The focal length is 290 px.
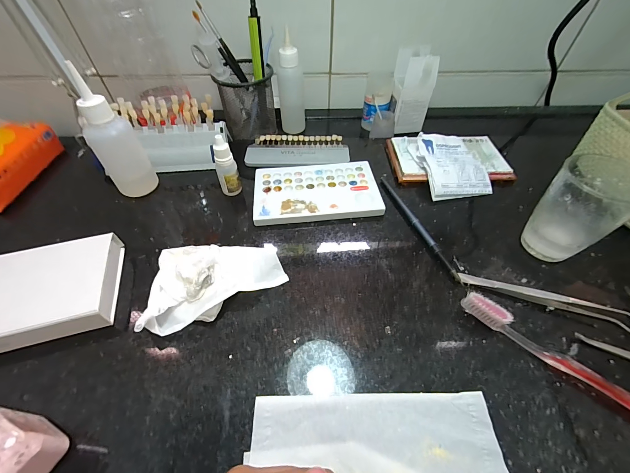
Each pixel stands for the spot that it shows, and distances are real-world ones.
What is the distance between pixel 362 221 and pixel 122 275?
0.263 m

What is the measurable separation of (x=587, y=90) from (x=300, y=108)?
1.701ft

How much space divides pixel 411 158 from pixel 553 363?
27.0cm

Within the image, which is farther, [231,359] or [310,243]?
[310,243]

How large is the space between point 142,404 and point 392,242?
0.267 metres

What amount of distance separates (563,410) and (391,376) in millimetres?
127

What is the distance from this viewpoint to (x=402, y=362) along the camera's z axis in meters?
0.236

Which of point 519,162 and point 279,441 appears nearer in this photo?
point 279,441

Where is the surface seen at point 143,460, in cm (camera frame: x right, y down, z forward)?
(-11.7, 15.3, 19.6)

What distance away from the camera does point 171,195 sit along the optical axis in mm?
370

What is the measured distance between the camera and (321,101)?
543mm

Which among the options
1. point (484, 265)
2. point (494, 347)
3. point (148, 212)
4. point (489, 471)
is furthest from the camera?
point (148, 212)

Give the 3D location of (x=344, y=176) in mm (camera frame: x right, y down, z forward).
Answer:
(39, -78, 374)

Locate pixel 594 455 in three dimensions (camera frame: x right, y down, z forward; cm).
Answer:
(19.2, 15.0, 19.6)

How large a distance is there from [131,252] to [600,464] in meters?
0.430

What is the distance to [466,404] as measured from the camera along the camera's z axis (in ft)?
0.703

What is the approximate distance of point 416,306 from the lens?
0.269 m

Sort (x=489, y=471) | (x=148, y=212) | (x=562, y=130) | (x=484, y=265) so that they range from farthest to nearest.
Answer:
1. (x=562, y=130)
2. (x=148, y=212)
3. (x=484, y=265)
4. (x=489, y=471)

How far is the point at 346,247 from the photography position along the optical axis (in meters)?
0.311

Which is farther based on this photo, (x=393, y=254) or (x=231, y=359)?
(x=393, y=254)

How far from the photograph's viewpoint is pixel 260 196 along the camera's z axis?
348 millimetres

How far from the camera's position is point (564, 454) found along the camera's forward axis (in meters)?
0.196

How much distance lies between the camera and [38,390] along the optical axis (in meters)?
0.224
